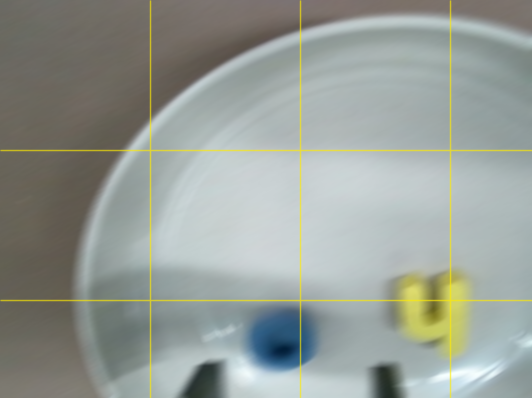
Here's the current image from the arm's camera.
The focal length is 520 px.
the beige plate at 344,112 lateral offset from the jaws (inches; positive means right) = 0.6
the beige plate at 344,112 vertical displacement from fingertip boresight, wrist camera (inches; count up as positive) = 3.5
